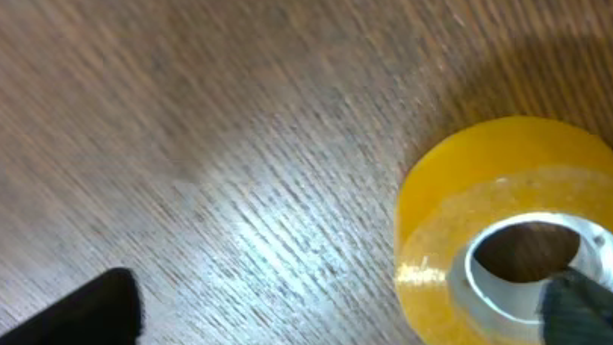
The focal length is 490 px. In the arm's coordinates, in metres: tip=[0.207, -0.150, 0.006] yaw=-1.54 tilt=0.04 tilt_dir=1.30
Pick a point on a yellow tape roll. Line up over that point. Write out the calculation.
Yellow tape roll: pixel (521, 170)
Spot straight below the gripper: (346, 225)
Error right in the picture ≈ 0.031 m
Error up in the picture ≈ 0.026 m
Picture right, in the arm's axes = (cos(yaw), sin(yaw)) = (cos(-1.54), sin(-1.54)) = (0.031, -1.000)
Picture up, in the arm's axes = (-sin(yaw), cos(yaw)) = (1.000, 0.031)
Move = error right · picture right + error up · picture up = 0.031 · (0.031, -1.000) + 0.026 · (1.000, 0.031) = (0.027, -0.030) m
Goal = tip + move = (0.207, -0.150) + (0.027, -0.030) = (0.234, -0.180) m
Length of the move = √(0.027² + (-0.030)²) = 0.040 m
Lined up before the move (within 0.02 m)? 0.040 ≥ 0.02, so no
